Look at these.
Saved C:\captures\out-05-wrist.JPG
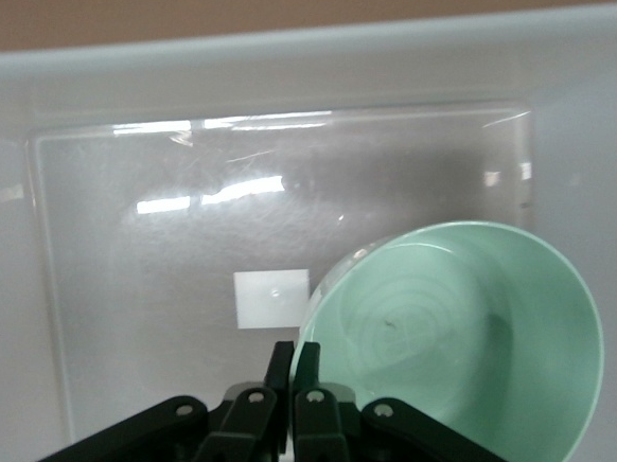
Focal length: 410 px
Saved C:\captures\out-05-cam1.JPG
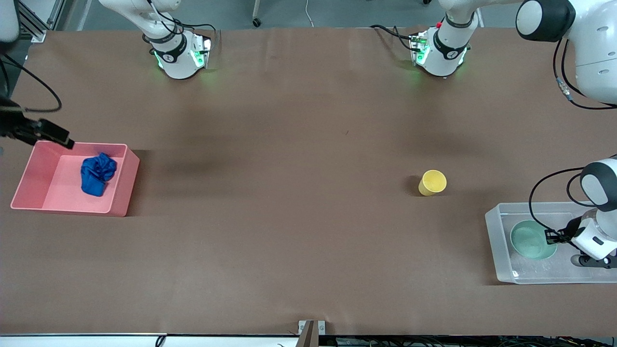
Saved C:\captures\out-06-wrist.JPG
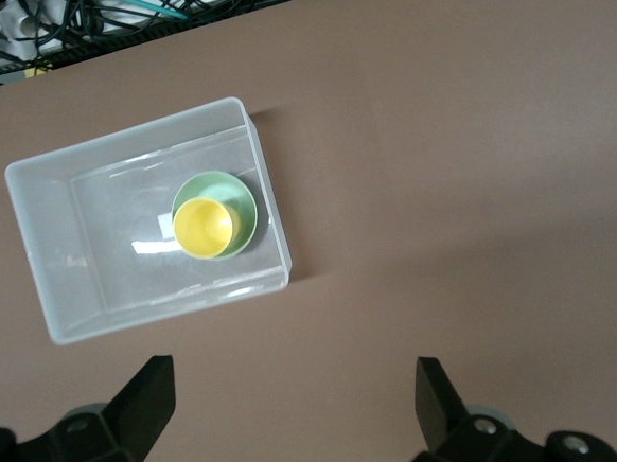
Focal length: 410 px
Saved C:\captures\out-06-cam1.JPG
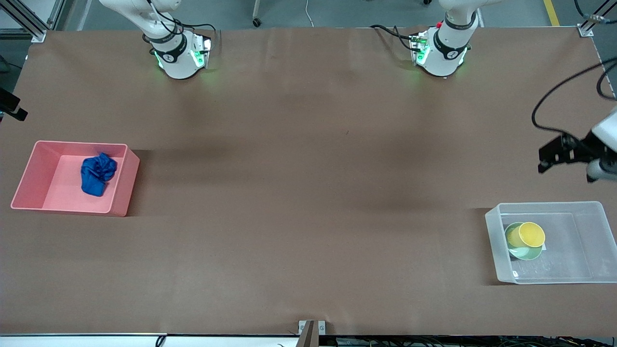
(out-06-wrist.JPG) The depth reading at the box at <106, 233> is 24.6 inches.
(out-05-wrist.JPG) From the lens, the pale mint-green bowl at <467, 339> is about 7.4 inches away.
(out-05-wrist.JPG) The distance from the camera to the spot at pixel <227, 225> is 9.8 inches.
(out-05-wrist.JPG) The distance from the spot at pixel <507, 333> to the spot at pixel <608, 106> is 4.2 inches.
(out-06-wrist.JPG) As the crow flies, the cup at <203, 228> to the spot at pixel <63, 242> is 8.8 inches.
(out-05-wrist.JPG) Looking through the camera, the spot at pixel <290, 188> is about 9.6 inches away.
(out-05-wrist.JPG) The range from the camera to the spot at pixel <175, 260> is 10.1 inches.
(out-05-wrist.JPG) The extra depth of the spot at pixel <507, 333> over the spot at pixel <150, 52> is 1.5 inches.
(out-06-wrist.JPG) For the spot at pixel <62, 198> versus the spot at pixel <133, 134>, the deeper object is the spot at pixel <62, 198>.
